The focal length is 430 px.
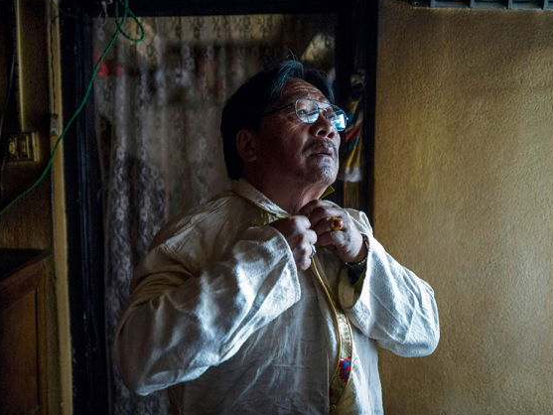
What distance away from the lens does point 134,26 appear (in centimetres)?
179

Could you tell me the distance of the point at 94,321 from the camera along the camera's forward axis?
1826 millimetres

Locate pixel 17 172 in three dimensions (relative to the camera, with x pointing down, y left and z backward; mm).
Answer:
(-143, 1049, -1703)

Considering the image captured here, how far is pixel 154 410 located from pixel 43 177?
3.71ft

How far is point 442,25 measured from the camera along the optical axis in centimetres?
163

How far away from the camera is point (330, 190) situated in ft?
3.94

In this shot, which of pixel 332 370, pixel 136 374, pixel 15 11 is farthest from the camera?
pixel 15 11

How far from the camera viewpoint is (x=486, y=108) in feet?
5.42

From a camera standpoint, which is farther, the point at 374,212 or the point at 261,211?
the point at 374,212

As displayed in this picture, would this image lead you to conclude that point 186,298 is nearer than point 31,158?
Yes

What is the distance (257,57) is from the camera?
185 cm

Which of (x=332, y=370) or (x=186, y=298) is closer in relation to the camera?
(x=186, y=298)

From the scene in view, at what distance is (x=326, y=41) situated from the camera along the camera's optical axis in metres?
1.79

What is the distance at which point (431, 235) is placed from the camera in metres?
1.69

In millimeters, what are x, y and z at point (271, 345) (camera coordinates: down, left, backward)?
(318, 12, -995)

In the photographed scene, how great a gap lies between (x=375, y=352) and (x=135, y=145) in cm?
131

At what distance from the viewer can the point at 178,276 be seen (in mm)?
961

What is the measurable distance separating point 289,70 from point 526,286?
1280 millimetres

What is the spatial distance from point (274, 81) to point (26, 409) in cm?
151

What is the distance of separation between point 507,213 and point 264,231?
119 centimetres

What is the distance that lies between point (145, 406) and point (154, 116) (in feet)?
4.24

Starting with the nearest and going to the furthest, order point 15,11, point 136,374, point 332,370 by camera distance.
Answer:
point 136,374
point 332,370
point 15,11

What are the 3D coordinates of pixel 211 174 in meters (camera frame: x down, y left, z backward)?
(-0.15, 0.29, -1.91)
